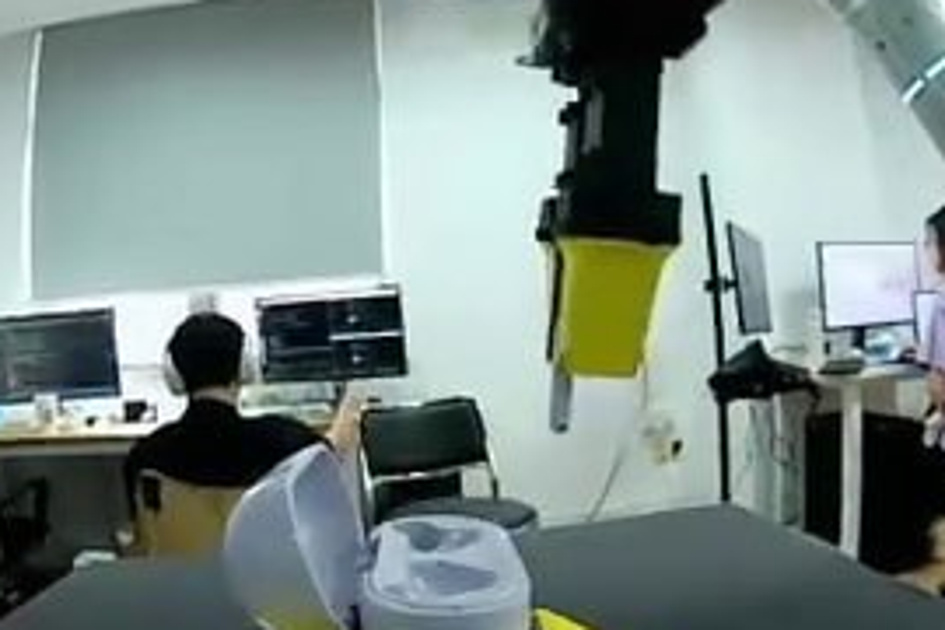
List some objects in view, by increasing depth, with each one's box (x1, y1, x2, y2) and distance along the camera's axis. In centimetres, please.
- black office chair: [360, 396, 539, 532]; 166.8 cm
- computer monitor: [724, 224, 774, 336]; 231.2 cm
- computer monitor: [816, 242, 917, 332]; 252.5 cm
- computer monitor: [256, 287, 410, 385]; 276.6 cm

